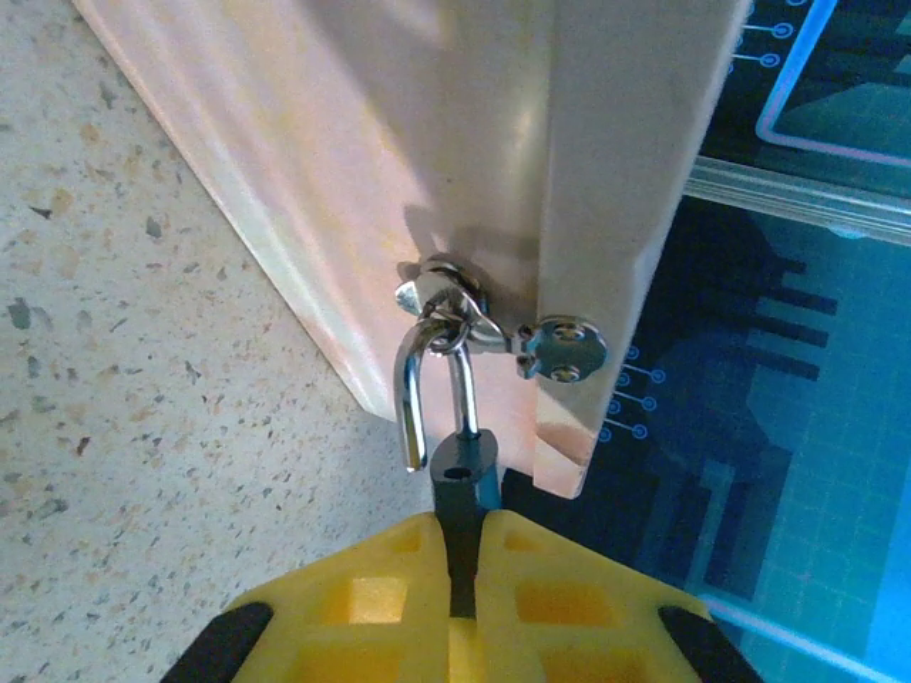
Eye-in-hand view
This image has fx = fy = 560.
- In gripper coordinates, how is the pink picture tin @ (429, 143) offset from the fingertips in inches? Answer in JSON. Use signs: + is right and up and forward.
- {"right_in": -0.2, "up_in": 2.5, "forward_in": 0.1}
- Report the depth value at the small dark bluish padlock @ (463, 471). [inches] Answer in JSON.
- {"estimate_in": 3.4}
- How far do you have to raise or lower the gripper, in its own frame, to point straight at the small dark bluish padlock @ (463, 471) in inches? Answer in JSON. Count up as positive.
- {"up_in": 0.6}
